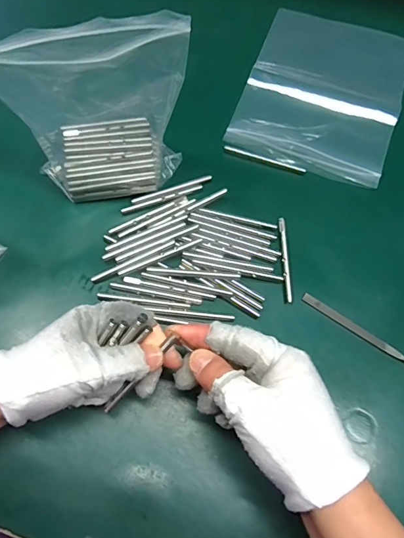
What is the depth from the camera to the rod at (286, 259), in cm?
35.9
